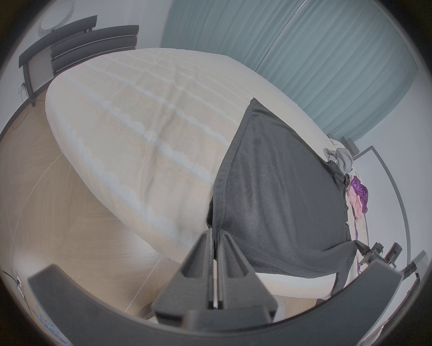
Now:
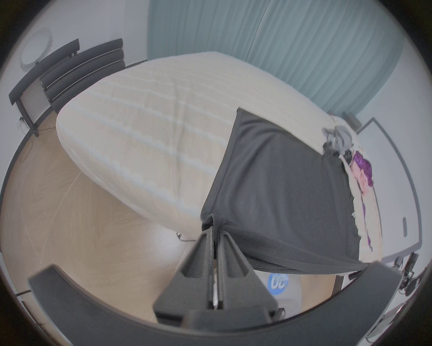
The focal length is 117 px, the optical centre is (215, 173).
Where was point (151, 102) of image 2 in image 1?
[145, 81]
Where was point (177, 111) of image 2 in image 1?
[172, 95]
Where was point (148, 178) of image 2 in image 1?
[111, 168]
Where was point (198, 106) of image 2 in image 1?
[198, 95]
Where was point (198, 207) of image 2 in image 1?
[171, 221]
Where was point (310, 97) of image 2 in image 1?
[312, 117]
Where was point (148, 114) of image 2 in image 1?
[137, 91]
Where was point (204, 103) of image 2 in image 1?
[206, 94]
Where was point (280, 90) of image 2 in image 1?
[286, 103]
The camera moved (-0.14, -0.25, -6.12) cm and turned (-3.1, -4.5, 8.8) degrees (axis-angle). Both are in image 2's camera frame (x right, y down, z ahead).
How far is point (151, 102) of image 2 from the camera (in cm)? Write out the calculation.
In image 1: (145, 81)
Lens distortion: too large to triangulate
Depth by eye ≈ 25.8 cm
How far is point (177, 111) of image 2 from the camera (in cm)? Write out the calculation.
In image 1: (172, 95)
Lens distortion: too large to triangulate
Depth by eye ≈ 26.3 cm
